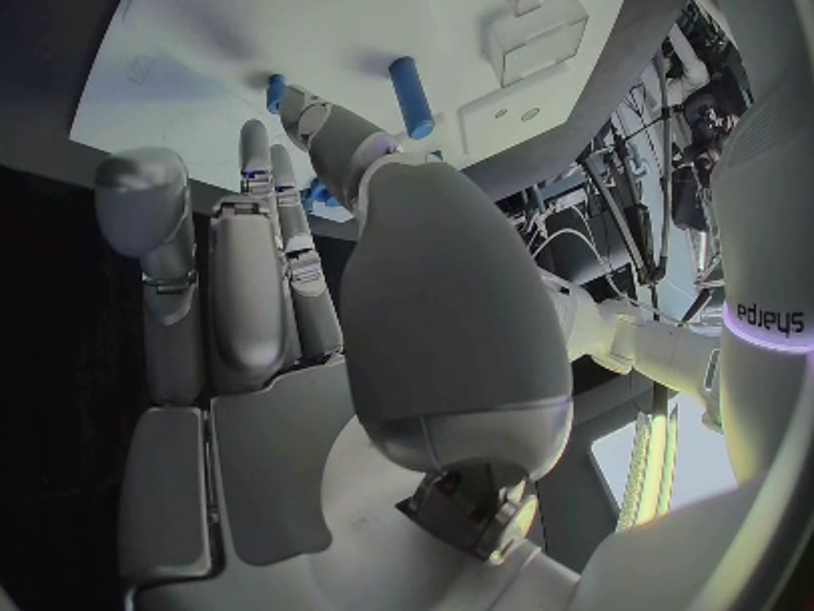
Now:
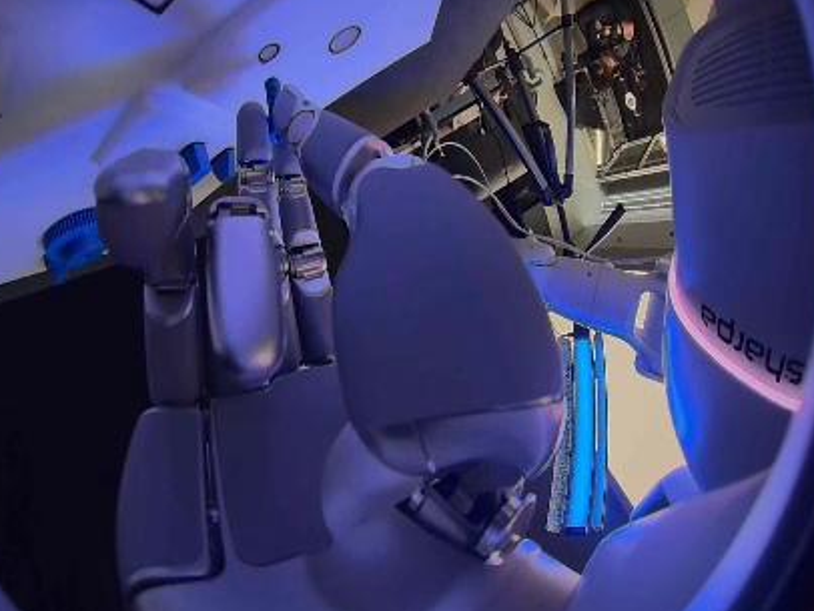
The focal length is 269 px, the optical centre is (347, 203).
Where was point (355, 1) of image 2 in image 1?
[541, 96]
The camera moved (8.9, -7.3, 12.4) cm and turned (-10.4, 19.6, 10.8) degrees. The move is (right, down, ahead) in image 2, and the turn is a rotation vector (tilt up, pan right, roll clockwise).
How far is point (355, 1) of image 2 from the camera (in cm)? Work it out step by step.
Match in image 1: (541, 96)
Lens distortion: too large to triangulate
Estimated depth ≈ 13.1 cm
